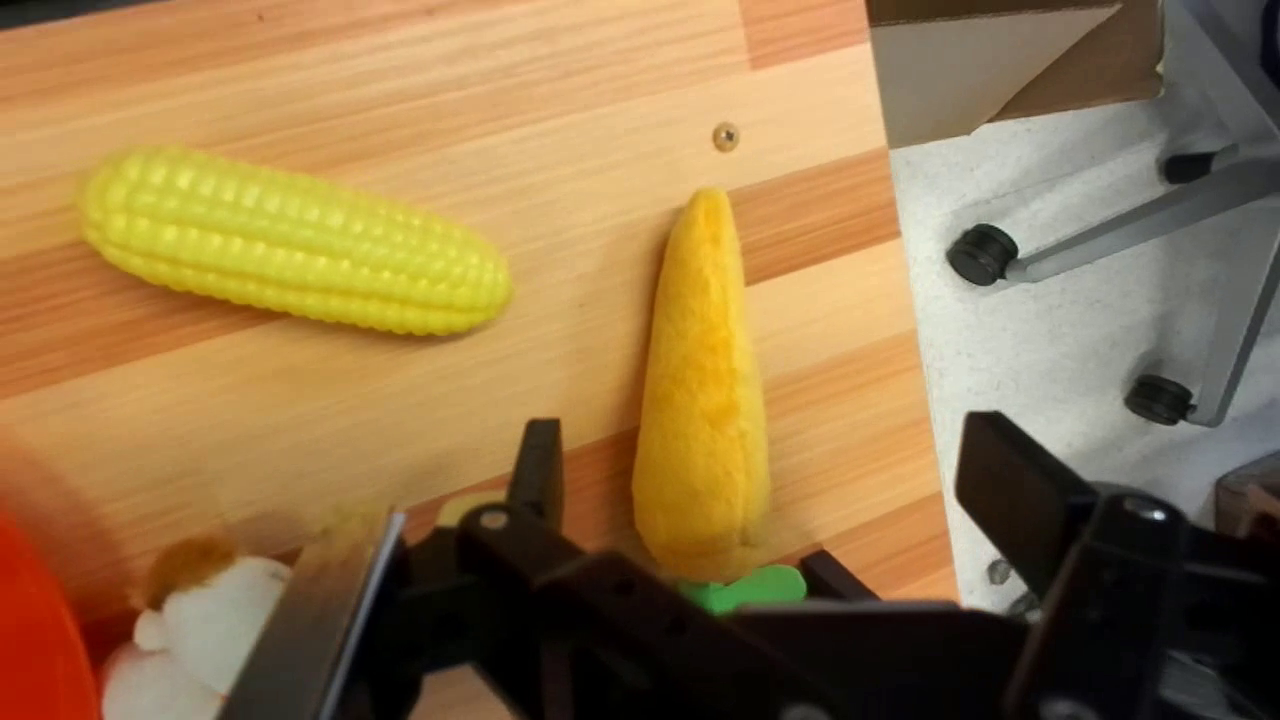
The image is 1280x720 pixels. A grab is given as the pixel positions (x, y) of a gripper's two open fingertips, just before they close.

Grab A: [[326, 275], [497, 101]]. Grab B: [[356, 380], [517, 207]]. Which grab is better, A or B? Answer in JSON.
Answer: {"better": "B", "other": "finger_hits_object"}

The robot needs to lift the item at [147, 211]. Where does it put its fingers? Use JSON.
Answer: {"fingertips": [[295, 354], [342, 138]]}

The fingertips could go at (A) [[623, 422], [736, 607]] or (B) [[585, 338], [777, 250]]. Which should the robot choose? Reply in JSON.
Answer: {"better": "B", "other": "slips"}

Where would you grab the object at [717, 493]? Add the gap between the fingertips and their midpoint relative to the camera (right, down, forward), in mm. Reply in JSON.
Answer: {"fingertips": [[603, 383], [771, 376]], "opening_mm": 51, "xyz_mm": [15, 6, 210]}

